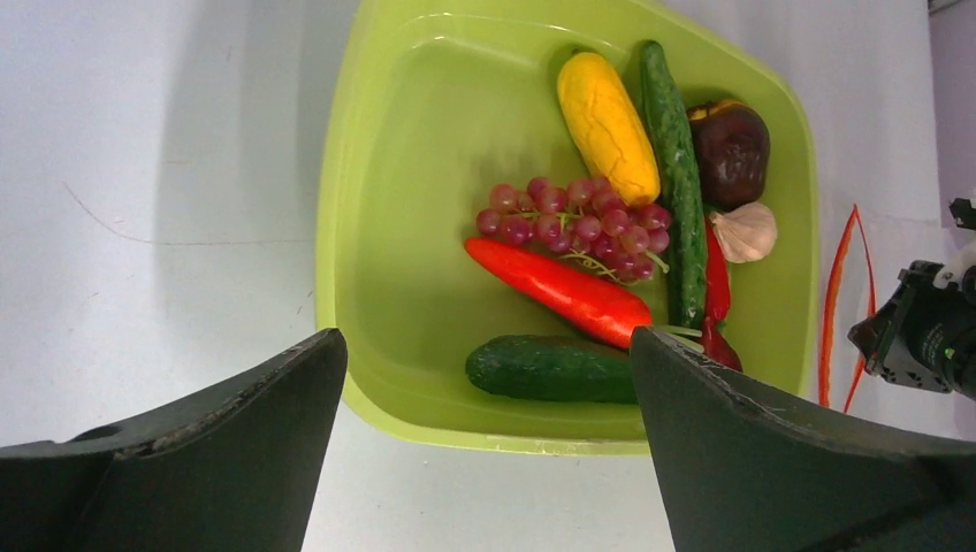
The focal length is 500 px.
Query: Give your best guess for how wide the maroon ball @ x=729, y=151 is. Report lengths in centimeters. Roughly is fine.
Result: 6 cm
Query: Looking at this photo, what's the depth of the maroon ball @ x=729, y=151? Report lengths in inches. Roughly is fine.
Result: 14 in
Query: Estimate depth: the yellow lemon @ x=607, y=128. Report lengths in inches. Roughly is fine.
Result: 14 in
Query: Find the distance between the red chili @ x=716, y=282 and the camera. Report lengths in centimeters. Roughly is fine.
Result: 40 cm
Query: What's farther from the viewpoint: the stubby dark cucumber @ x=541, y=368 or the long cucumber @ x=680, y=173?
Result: the long cucumber
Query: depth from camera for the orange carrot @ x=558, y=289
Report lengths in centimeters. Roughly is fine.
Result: 33 cm
